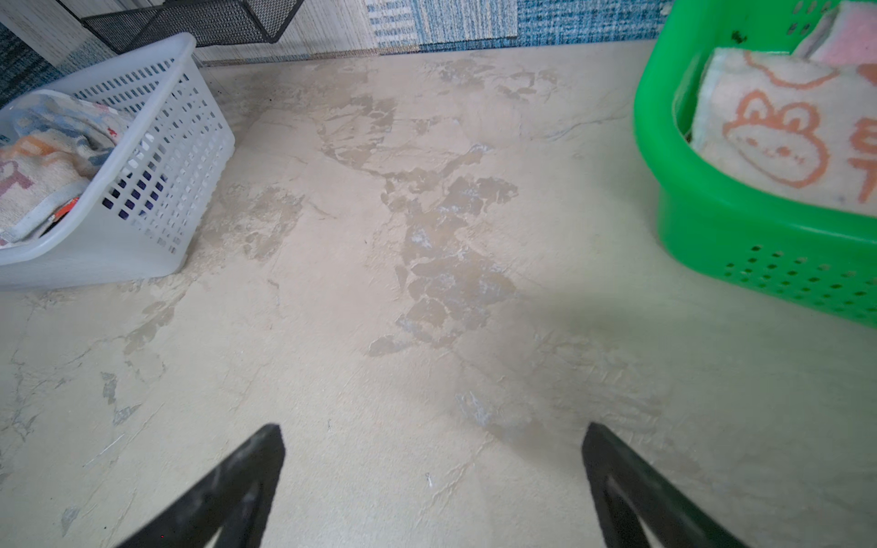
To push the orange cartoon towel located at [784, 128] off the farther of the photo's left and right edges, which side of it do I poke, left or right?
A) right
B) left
A
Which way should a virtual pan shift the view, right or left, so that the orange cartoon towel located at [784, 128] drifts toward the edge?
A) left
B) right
A
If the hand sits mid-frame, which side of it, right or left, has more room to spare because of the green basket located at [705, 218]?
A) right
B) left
B
